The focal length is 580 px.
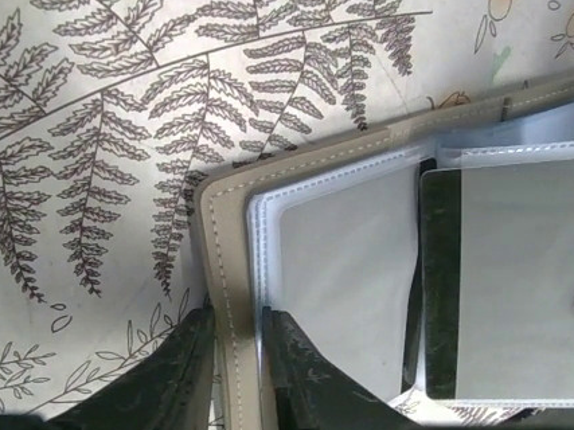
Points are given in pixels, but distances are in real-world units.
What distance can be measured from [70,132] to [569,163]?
122 mm

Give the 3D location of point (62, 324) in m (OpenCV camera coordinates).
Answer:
(-0.051, 0.025, 0.126)

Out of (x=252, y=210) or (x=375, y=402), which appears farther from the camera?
(x=252, y=210)

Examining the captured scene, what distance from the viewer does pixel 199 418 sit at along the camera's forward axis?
0.11m

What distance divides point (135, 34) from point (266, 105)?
0.117 ft

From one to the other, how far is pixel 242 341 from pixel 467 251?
0.07 meters

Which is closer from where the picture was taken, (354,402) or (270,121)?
(354,402)

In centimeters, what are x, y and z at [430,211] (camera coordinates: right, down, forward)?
(4.0, -0.1, 16.5)

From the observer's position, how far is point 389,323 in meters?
0.18

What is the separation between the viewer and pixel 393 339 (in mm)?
183

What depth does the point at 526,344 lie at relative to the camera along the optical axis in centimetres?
17.7

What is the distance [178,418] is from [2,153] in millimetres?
62

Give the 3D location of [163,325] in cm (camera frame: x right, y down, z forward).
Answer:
(-3.1, 2.8, 14.2)

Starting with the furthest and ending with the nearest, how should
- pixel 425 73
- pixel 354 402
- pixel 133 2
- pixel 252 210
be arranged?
pixel 425 73, pixel 252 210, pixel 133 2, pixel 354 402

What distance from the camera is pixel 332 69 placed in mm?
144

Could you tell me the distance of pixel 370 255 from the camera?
164 millimetres

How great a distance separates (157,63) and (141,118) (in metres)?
0.01

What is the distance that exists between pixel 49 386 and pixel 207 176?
6.2 centimetres

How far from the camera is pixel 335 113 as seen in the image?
15.0 cm

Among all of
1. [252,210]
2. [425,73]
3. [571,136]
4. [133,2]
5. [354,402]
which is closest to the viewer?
[354,402]

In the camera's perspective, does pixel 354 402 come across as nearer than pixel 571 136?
Yes

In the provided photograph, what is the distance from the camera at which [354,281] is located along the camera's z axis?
16.3 centimetres

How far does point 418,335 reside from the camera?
18.8 centimetres
